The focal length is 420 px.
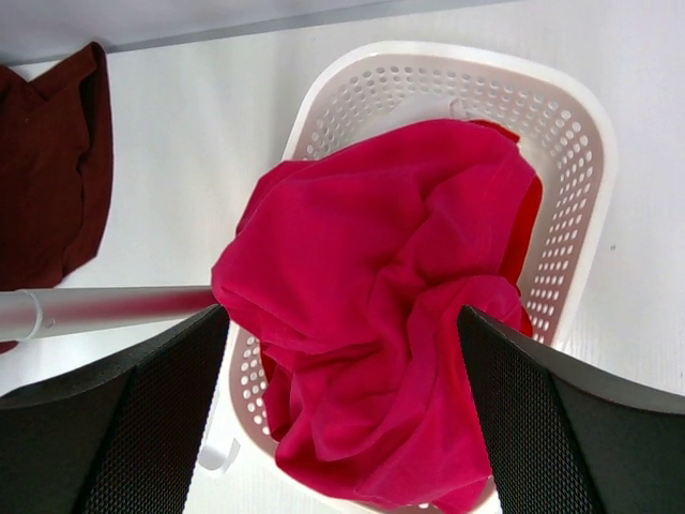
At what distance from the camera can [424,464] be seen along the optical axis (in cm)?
24.6

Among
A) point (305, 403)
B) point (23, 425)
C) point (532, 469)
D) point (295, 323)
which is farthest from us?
point (305, 403)

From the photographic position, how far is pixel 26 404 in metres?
0.064

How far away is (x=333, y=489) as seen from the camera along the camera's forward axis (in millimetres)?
279

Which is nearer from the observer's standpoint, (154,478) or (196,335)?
(154,478)

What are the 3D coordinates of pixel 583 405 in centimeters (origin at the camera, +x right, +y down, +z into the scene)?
(4.1, 2.5, 7.2)

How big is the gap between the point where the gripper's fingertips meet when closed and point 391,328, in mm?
104

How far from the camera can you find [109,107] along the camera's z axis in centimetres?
50.7

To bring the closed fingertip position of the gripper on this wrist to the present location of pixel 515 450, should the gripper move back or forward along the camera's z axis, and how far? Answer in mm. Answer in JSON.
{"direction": "back", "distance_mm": 49}

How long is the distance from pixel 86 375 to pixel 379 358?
20.3 centimetres

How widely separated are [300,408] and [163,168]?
12.88 inches

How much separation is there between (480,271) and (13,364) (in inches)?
22.76

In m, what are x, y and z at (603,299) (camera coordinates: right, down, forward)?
(0.217, 0.033, 0.352)

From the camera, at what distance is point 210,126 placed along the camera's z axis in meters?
0.467

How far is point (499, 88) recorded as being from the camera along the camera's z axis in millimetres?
326

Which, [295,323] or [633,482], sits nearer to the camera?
[633,482]

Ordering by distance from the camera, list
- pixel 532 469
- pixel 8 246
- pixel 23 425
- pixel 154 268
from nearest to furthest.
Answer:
pixel 23 425 → pixel 532 469 → pixel 154 268 → pixel 8 246

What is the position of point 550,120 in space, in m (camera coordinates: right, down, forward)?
(0.159, -0.109, 0.325)

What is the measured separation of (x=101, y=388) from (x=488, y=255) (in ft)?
0.790

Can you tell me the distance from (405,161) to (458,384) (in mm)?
152

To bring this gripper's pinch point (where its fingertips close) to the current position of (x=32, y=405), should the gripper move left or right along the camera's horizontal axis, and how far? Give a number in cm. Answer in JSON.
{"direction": "left", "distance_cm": 4.7}

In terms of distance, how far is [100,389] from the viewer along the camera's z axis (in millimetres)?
77

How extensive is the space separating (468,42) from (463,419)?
340mm

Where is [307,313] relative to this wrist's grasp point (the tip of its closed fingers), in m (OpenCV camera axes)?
(-0.023, 0.016, 0.110)

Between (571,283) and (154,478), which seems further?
(571,283)

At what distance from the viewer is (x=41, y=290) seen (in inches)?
7.55

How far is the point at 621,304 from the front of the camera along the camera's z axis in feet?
1.142
